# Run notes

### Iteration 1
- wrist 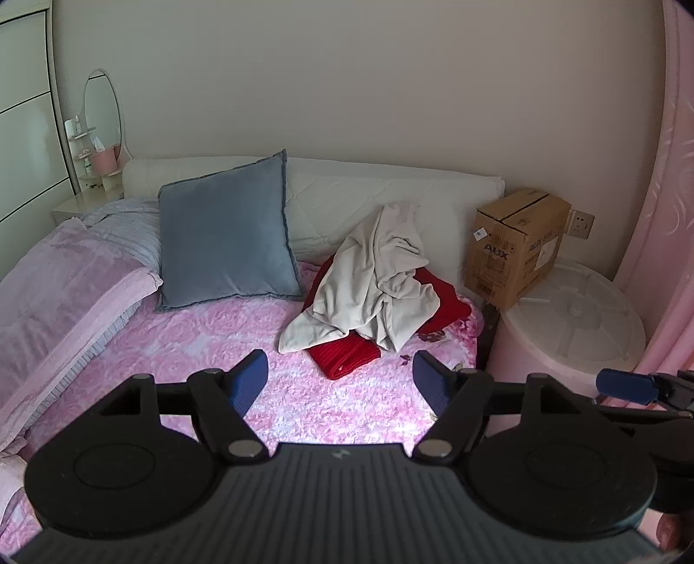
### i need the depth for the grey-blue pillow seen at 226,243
31.6 inches

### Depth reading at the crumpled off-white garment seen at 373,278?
27.4 inches

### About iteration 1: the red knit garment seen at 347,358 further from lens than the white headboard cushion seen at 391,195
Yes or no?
no


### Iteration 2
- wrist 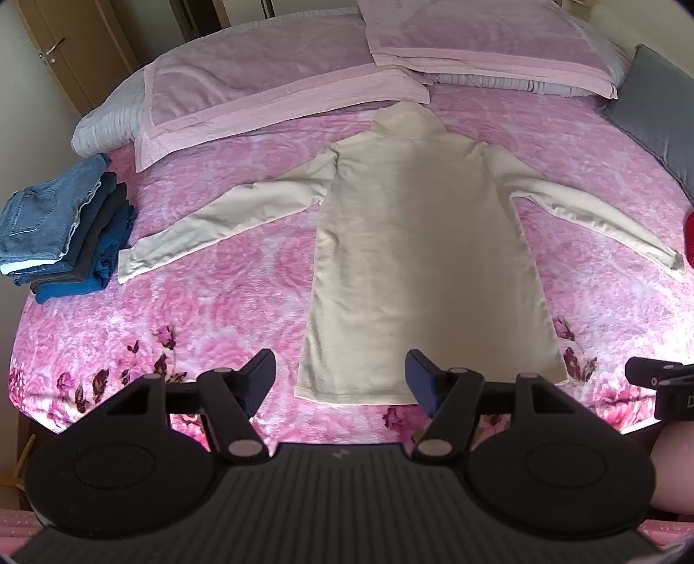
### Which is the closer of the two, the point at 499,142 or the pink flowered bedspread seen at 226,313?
the pink flowered bedspread seen at 226,313


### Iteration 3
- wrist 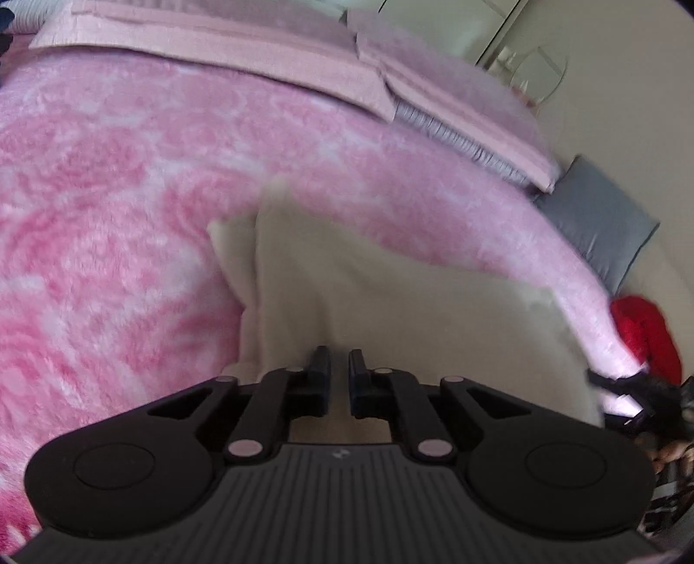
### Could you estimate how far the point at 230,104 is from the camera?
14.7 inches

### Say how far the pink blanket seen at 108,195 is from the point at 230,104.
10.1 inches

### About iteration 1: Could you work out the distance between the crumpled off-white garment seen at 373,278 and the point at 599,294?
27.7 inches

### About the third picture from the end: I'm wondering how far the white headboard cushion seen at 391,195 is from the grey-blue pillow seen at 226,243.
17.5 inches


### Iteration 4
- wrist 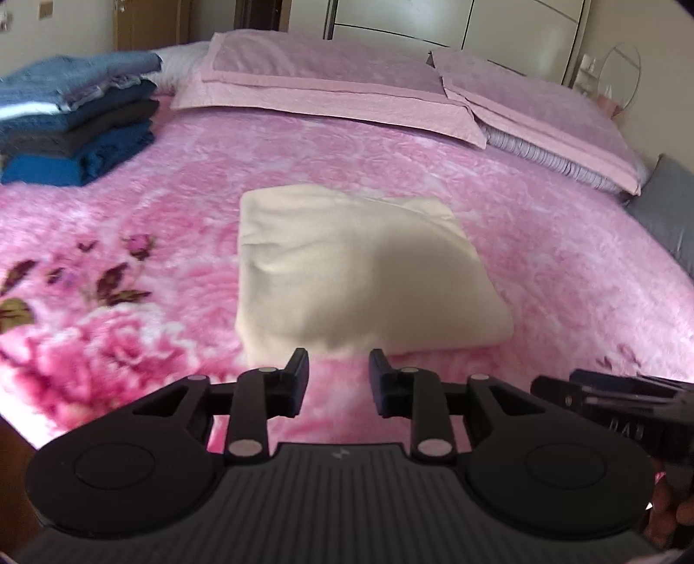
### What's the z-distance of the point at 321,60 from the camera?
24.4 inches

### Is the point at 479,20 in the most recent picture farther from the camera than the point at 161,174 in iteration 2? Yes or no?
yes

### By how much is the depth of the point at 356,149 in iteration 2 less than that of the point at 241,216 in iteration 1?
8.1 inches


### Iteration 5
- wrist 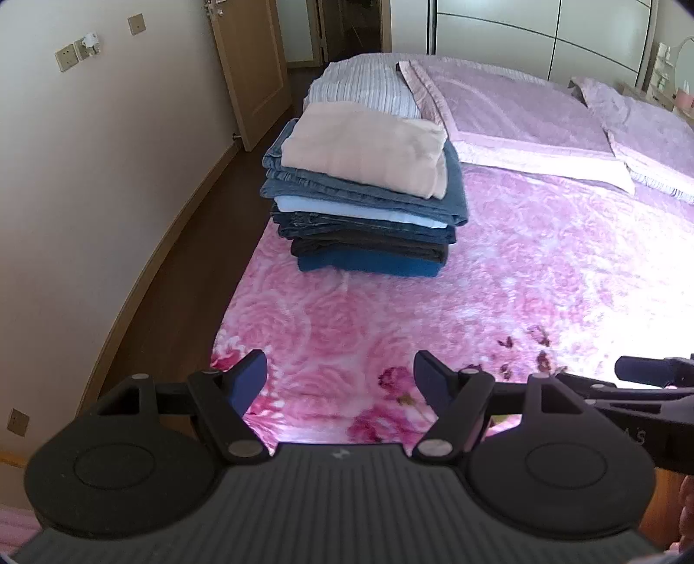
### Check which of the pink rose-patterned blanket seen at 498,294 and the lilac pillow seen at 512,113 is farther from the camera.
the lilac pillow

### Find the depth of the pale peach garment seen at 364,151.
18.5 inches

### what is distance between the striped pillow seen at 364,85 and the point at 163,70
40.3 inches

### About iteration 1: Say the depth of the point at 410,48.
28.6 inches

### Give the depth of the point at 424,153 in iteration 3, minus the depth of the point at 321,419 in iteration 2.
8.7 inches

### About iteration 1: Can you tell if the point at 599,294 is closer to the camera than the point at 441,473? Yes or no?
no

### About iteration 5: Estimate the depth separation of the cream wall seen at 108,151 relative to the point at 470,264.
13.9 inches

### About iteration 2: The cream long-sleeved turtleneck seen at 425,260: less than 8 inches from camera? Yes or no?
no

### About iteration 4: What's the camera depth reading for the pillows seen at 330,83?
23.5 inches

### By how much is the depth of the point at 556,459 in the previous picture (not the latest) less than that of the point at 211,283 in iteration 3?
5.2 inches

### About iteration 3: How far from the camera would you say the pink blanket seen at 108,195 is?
7.3 inches

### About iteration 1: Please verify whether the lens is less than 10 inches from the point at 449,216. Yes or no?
no

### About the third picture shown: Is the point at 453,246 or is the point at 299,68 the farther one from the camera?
the point at 299,68

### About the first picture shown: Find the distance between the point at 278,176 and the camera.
33.3 inches

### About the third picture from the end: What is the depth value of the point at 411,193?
17.2 inches

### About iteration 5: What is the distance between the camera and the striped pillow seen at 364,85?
33.4 inches

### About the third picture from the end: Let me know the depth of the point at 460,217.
18.4 inches

